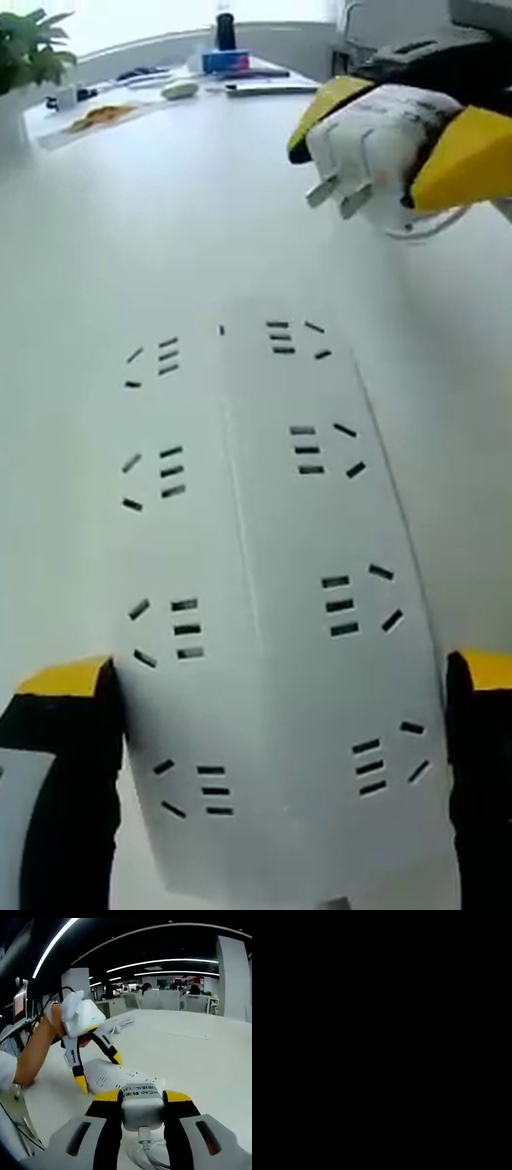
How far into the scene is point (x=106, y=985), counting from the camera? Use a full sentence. Judging by eye, point (x=106, y=985) is 461 cm from the camera.
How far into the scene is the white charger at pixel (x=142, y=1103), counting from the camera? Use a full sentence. Judging by eye, the white charger at pixel (x=142, y=1103) is 8 cm from the camera.
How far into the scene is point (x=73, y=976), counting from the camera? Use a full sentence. Judging by eye, point (x=73, y=976) is 348 cm from the camera.
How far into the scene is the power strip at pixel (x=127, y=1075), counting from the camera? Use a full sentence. Judging by eye, the power strip at pixel (x=127, y=1075) is 23 cm from the camera.
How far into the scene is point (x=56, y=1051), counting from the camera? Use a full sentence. Judging by eye, point (x=56, y=1051) is 46 cm from the camera.
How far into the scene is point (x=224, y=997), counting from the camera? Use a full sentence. Judging by eye, point (x=224, y=997) is 164 cm from the camera.
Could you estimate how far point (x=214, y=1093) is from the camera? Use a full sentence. The distance between the camera and point (x=214, y=1093) comes out to 16 cm.
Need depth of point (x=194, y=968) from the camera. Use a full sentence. The camera is separated from point (x=194, y=968) by 333 cm.
